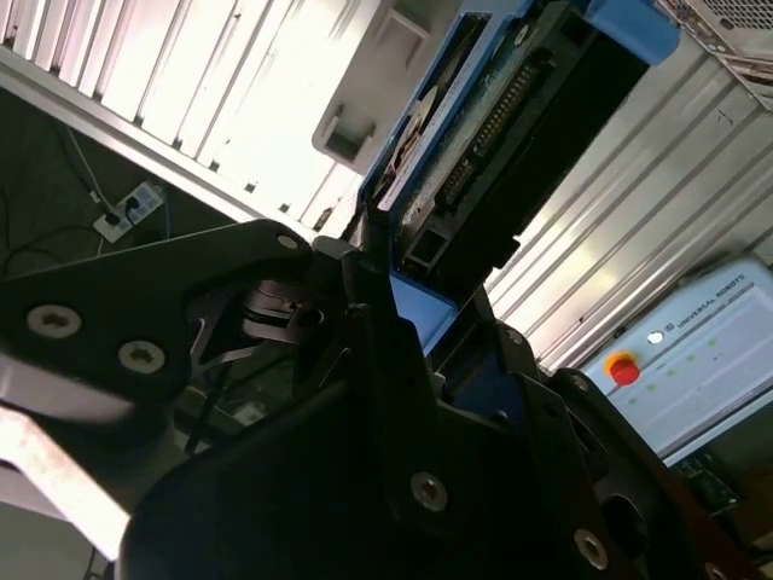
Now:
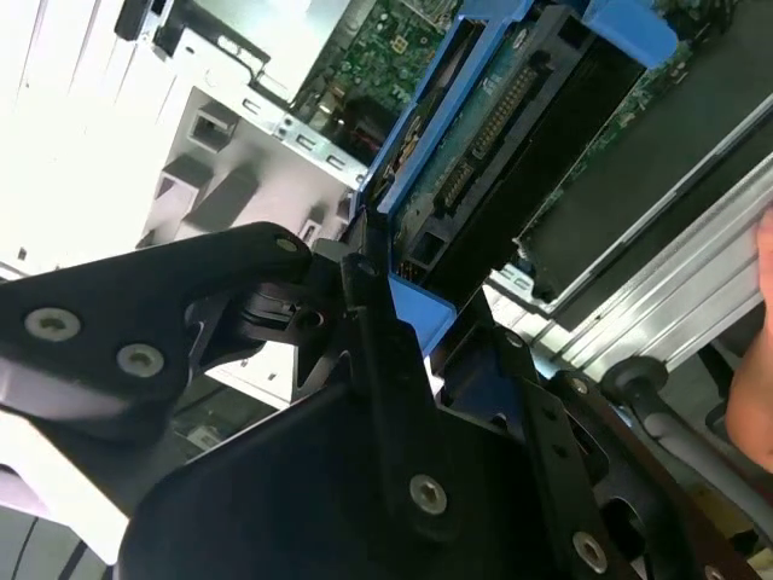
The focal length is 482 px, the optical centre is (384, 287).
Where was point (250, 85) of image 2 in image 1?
out of view
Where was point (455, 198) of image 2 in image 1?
moved
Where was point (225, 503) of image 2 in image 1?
on the gripper
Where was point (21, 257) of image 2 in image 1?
[174, 146]
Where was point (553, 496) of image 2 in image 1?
on the gripper
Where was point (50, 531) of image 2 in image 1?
hidden
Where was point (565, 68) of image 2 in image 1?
moved
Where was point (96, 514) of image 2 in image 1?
on the gripper
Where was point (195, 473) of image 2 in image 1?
on the gripper
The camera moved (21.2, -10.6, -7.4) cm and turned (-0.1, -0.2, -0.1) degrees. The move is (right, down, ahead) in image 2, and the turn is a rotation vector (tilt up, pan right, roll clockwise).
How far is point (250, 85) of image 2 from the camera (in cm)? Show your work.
Match in image 1: out of view, so can't triangulate
Depth ≈ 28.6 cm
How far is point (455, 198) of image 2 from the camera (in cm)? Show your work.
Match in image 1: it moved, so can't triangulate
Depth ≈ 12.4 cm
